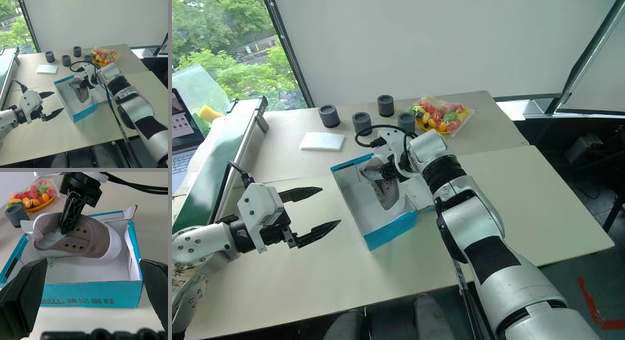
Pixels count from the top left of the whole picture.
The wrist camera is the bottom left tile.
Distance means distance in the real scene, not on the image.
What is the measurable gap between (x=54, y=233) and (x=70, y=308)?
5.30 inches

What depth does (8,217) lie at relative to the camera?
0.447 meters

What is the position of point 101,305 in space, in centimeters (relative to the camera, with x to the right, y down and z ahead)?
(2.9, 8.4, 23.1)

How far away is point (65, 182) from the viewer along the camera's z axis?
196 mm

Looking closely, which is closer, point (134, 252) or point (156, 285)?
point (156, 285)

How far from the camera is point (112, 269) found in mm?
274

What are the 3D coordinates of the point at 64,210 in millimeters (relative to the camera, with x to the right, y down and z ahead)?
(-30, -69, 211)

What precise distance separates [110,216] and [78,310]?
184 millimetres

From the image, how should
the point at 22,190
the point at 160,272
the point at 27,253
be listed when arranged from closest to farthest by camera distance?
the point at 160,272
the point at 27,253
the point at 22,190

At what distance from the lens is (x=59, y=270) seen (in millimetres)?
302

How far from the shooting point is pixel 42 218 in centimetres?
21.8

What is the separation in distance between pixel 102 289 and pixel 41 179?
555 mm

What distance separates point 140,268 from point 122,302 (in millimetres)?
124

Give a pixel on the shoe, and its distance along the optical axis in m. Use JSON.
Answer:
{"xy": [78, 240], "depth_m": 0.232}

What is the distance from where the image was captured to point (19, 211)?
0.441 meters

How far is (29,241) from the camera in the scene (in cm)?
28.1

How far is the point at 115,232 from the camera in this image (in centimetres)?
24.2

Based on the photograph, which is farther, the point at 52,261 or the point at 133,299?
the point at 52,261
